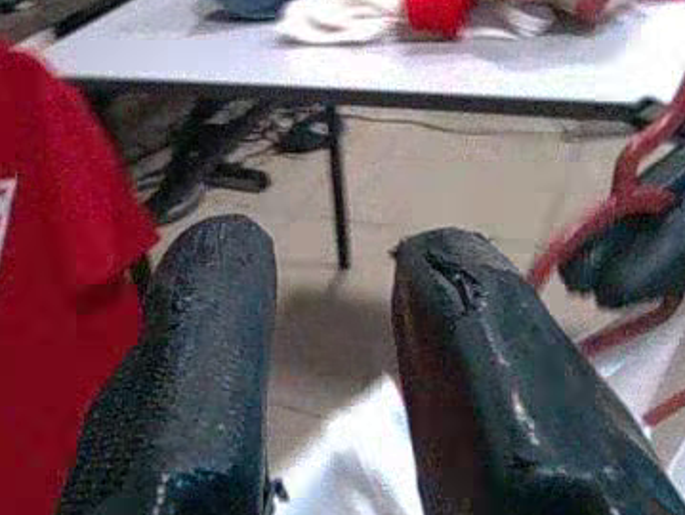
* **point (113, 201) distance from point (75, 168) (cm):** 5.5
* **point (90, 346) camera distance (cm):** 84.7
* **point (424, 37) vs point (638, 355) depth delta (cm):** 43.0
